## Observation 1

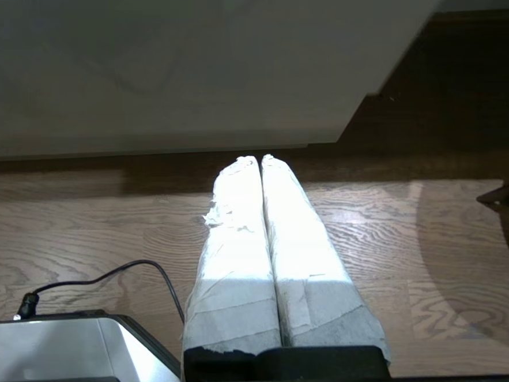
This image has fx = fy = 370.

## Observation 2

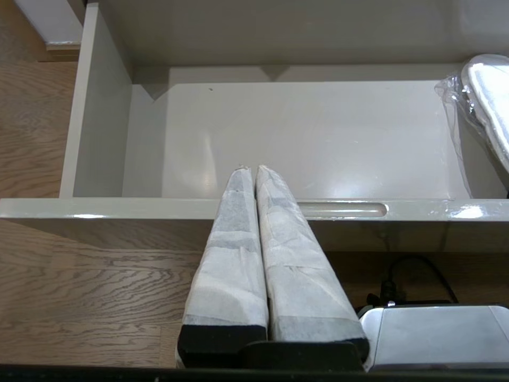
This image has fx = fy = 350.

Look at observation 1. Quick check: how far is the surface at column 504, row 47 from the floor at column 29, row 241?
~1.330 metres.
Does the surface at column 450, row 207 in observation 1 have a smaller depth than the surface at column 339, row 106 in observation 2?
No.
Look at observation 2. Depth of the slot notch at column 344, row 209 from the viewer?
~0.305 metres.
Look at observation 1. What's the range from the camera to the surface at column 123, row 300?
~0.836 metres.
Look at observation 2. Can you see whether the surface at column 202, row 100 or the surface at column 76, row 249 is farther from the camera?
The surface at column 76, row 249.
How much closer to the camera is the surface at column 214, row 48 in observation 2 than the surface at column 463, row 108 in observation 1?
0.452 metres.
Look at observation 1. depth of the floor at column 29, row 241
~0.863 metres.
